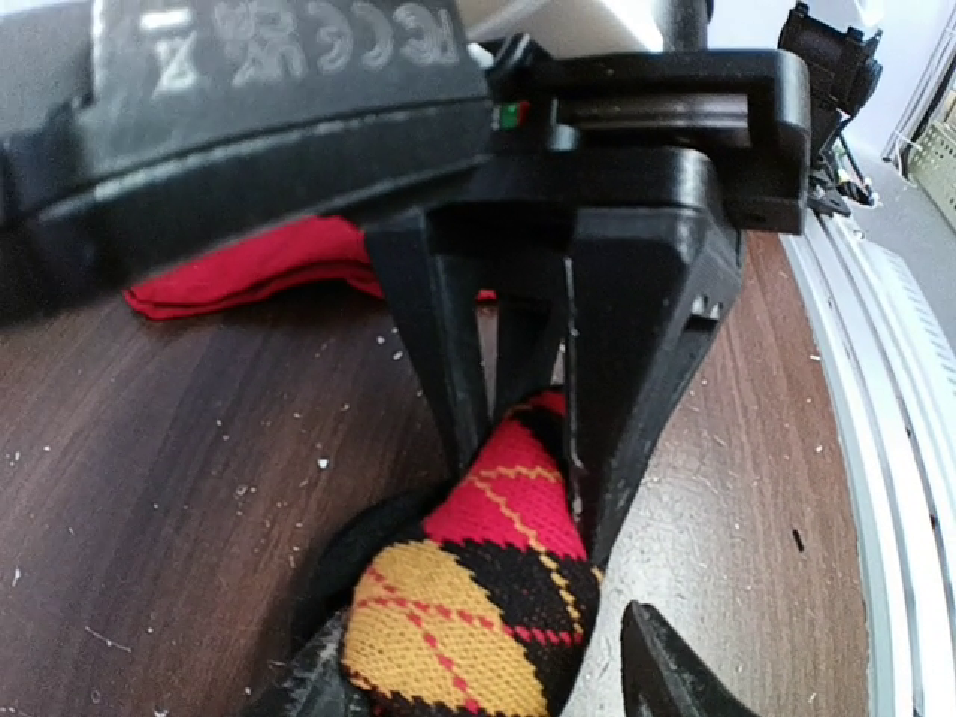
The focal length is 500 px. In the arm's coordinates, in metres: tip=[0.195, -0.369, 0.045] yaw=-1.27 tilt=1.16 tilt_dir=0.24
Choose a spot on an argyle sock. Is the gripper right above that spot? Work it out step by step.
Argyle sock: at (472, 616)
Spot straight below the gripper: (496, 629)
Offset right in the picture ≈ -0.006 m
Offset up in the picture ≈ -0.002 m
Picture right, in the arm's axes = (cos(yaw), sin(yaw)) = (cos(-1.27), sin(-1.27)) = (0.296, -0.955)
Picture up, in the arm's axes = (-sin(yaw), cos(yaw)) = (0.955, 0.296)
Move = offset right · picture right + offset up · picture up = -0.006 · (0.296, -0.955) + (-0.002) · (0.955, 0.296) = (-0.004, 0.005) m
Goal = tip + move = (0.195, -0.369) + (-0.004, 0.005) = (0.191, -0.364) m
Length of the move = √((-0.004)² + 0.005²) = 0.006 m
Lined up (within 0.02 m)? 0.006 < 0.02, so yes
